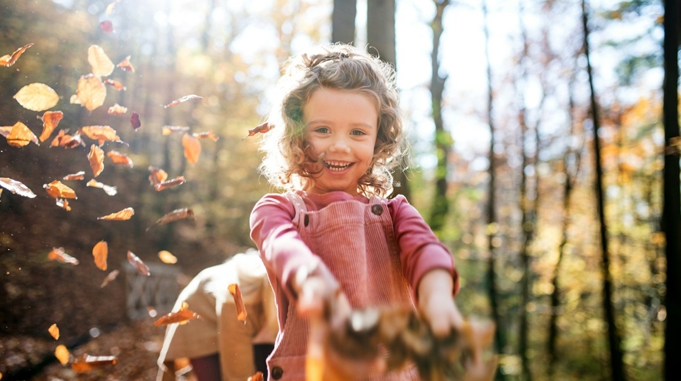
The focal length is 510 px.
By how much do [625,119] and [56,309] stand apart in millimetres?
15340

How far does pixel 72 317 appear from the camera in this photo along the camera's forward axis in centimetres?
960

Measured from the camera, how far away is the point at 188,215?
2.80m

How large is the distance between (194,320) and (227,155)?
44.3ft

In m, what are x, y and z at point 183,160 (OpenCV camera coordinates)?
(-5.30, -1.02, 17.39)

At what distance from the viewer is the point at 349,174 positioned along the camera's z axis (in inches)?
78.8

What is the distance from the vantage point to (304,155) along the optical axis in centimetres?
200

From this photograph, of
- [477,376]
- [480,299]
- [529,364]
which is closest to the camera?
[477,376]

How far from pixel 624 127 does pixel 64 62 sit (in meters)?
14.7

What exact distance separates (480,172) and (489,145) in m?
4.95

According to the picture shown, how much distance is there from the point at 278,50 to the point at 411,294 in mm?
14472

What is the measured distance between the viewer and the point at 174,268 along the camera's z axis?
14656mm

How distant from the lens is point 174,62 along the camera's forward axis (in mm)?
15914

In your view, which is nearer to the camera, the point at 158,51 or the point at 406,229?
the point at 406,229

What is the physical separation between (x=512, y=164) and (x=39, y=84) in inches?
770

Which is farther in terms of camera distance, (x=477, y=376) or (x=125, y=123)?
(x=125, y=123)

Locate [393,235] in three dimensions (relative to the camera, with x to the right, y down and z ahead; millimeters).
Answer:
(191, 164, 1860)

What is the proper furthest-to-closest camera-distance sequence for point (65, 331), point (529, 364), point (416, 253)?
1. point (529, 364)
2. point (65, 331)
3. point (416, 253)

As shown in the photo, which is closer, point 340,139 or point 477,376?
point 477,376

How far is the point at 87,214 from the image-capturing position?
1230 cm

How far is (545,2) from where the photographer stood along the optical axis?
648 inches

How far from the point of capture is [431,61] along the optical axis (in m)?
13.5

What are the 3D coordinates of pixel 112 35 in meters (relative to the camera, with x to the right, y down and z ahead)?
(-6.13, -4.17, 13.84)
